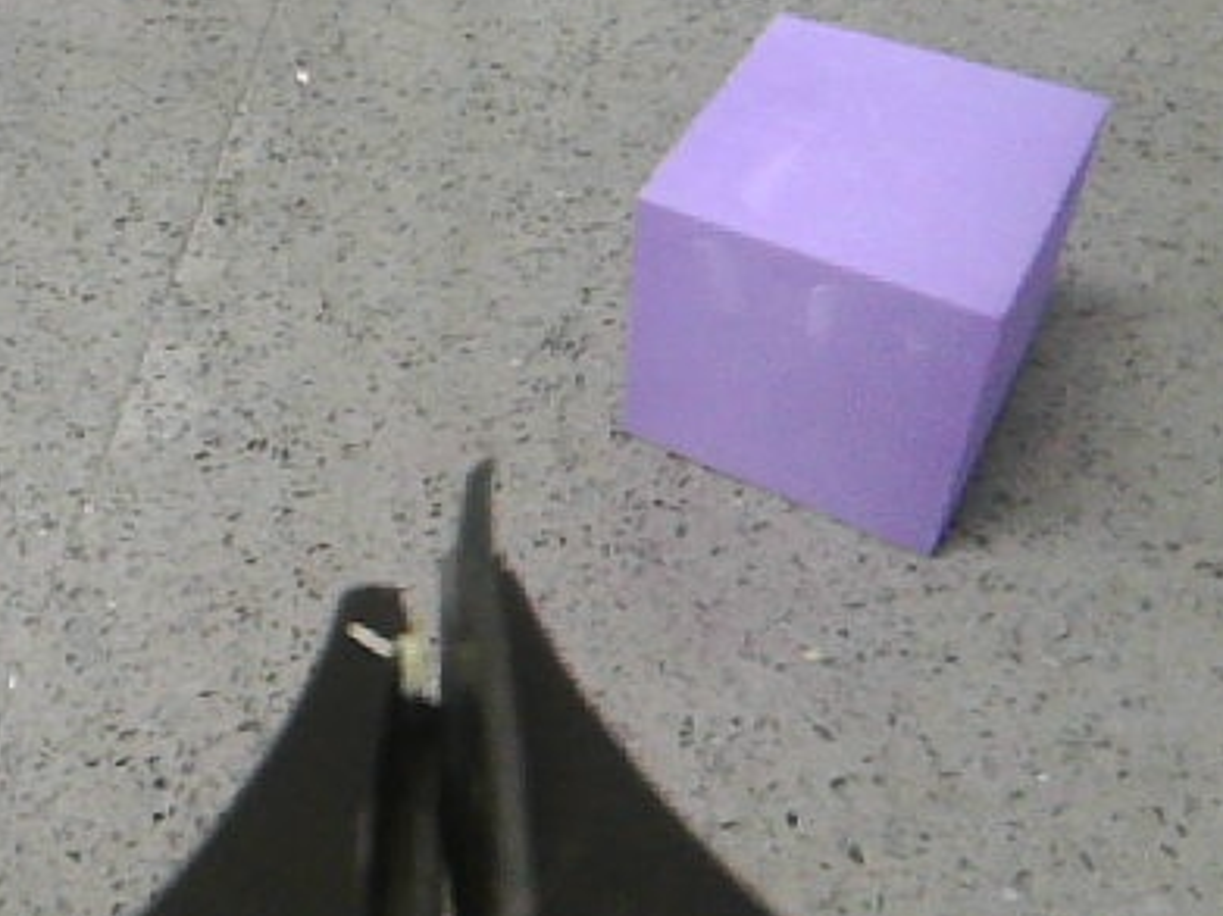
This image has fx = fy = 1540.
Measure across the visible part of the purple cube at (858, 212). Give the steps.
Real size ≈ 8.2 cm
Opposite edges: (749, 479), (925, 51)
Size in the image = √((925 − 749)² + (479 − 51)²) = 463 px
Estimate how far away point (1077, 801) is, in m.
0.236
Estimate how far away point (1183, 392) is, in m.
0.292
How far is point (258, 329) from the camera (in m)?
0.317
